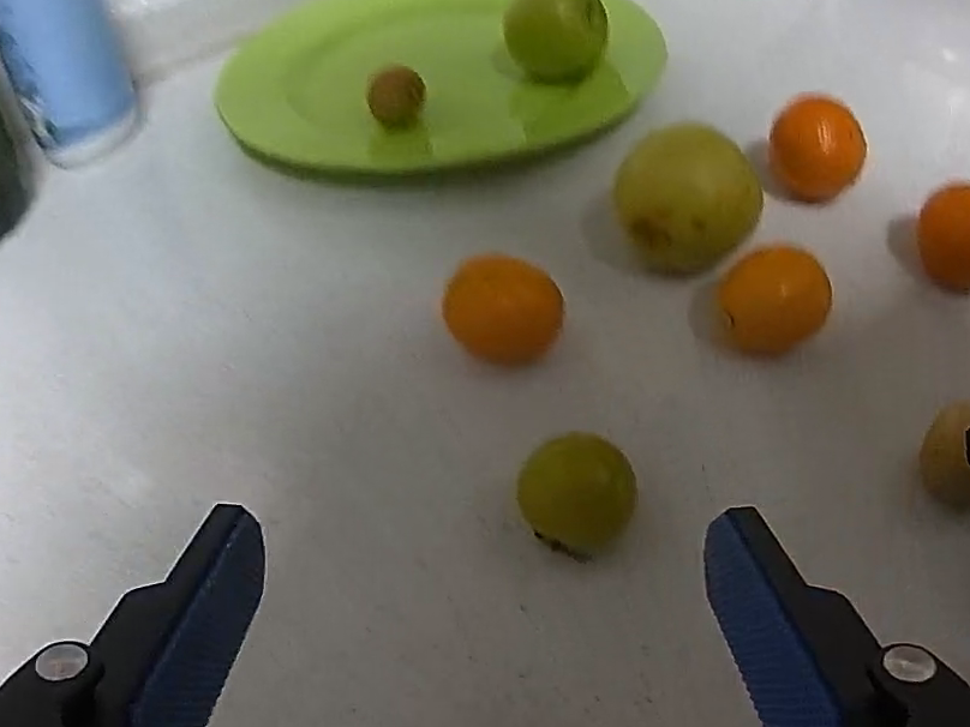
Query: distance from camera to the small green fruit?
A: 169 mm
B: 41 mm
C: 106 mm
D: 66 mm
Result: A
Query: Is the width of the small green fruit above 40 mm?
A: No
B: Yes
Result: A
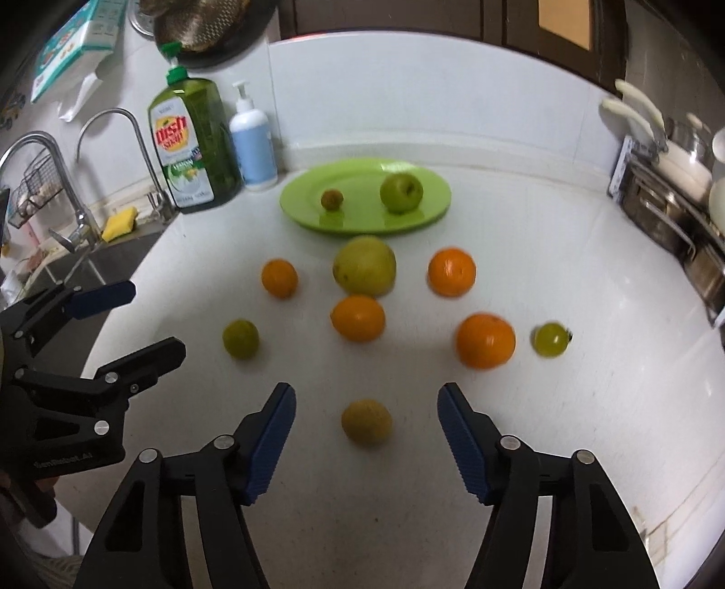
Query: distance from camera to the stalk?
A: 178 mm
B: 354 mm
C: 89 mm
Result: A
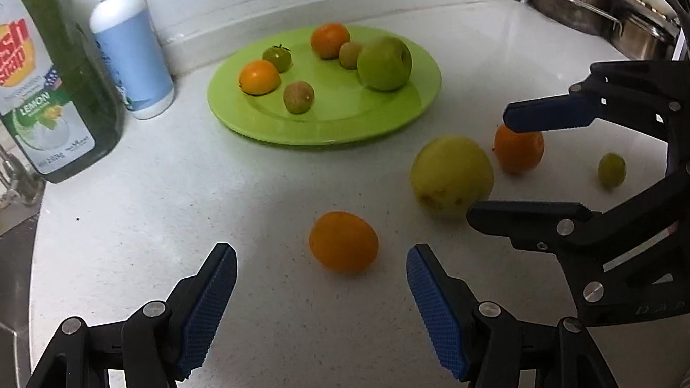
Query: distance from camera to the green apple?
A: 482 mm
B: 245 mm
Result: B
